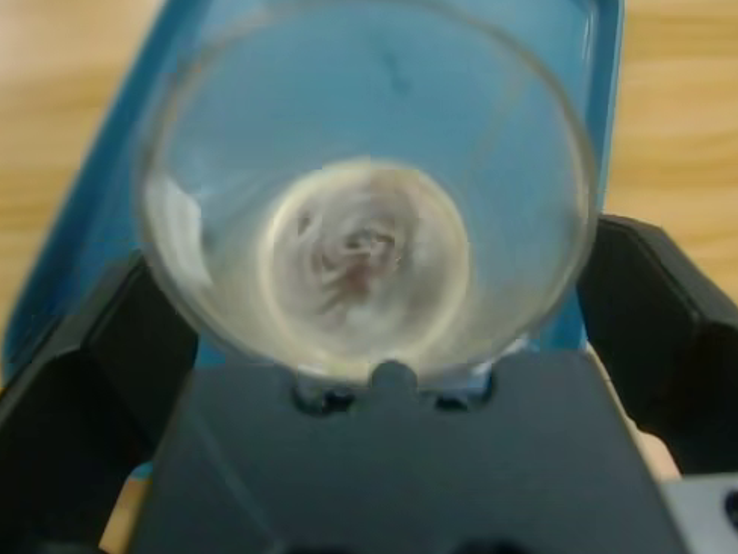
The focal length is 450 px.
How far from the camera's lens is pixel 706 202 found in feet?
0.558

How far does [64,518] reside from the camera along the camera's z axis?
6.9cm

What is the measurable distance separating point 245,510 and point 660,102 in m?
0.212

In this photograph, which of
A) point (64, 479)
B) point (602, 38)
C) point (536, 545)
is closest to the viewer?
point (536, 545)

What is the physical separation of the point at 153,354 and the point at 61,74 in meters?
0.139

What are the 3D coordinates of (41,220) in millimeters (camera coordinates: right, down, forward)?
(-111, -19, 154)

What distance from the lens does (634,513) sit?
0.042 m

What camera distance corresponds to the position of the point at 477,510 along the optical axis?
0.043m

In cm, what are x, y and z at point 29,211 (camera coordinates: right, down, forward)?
(-11.5, -2.2, 15.5)

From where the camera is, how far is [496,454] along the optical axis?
0.048 meters

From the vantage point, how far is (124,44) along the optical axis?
0.566 ft

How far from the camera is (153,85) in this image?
0.168 metres

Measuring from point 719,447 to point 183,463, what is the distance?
0.080m

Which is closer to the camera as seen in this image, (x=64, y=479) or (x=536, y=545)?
(x=536, y=545)

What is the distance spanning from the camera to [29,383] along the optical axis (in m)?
0.067

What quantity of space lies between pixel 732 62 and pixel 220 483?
251 millimetres

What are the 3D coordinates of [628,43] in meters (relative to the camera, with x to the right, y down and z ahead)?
(0.111, -0.100, 0.187)

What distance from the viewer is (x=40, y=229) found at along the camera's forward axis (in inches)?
6.04

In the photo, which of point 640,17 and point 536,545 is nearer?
point 536,545

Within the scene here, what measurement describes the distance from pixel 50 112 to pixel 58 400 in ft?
0.456

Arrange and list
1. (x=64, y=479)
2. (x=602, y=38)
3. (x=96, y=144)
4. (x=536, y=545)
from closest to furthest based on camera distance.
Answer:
(x=536, y=545)
(x=64, y=479)
(x=96, y=144)
(x=602, y=38)

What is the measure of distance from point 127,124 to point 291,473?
0.157 meters

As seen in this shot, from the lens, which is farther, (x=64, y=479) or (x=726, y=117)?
(x=726, y=117)
